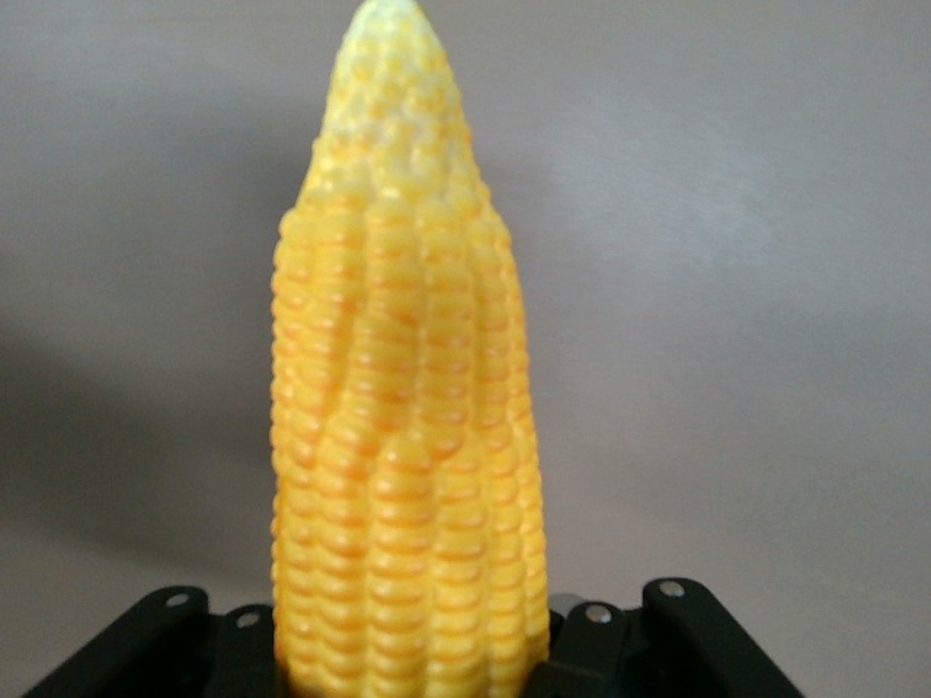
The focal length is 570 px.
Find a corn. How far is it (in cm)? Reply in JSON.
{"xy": [409, 567], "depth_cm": 8.7}
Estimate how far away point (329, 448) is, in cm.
8.8
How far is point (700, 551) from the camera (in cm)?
31.8
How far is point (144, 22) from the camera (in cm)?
25.8
